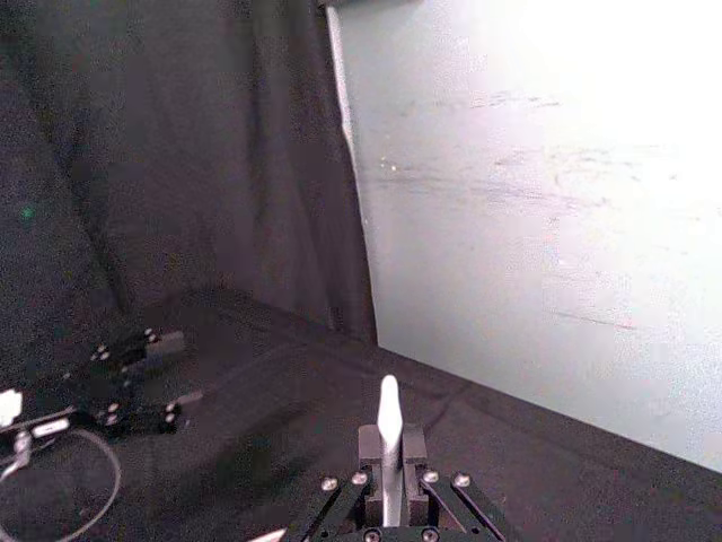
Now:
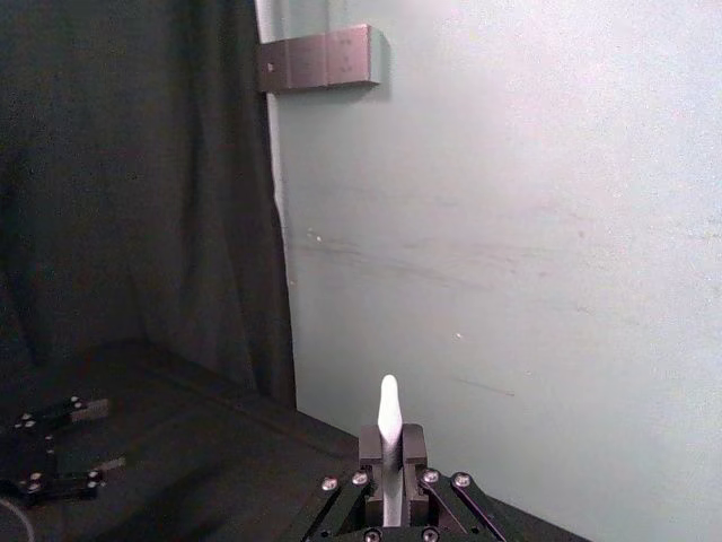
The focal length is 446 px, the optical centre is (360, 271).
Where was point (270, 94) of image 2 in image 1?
[330, 8]
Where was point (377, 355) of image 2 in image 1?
[464, 291]
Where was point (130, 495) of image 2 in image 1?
[217, 431]
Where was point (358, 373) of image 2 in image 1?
[443, 312]
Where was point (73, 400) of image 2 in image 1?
[147, 332]
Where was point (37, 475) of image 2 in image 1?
[114, 407]
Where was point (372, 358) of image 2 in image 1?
[459, 295]
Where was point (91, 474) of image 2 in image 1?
[169, 408]
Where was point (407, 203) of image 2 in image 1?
[496, 111]
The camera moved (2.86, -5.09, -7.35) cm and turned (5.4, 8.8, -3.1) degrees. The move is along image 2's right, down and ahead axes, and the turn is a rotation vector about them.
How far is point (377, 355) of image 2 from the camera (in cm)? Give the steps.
Match in image 1: (464, 291)
Lens distortion: small
Without the rotation = (464, 291) rotated by (-5.4, -8.8, 3.1) degrees = (392, 336)
Parallax in y = 336 - 355 = -19 px
Pixels from centre = 336 - 271 = 65 px
Depth = (focal length * move down - pixels from centre * move ahead) / parallax = (446 * (-5.09) - 65 * (-7.35)) / (-19) = (-2270.14 - (-477.75)) / (-19) = -1792.39 / (-19) = 94.3 cm
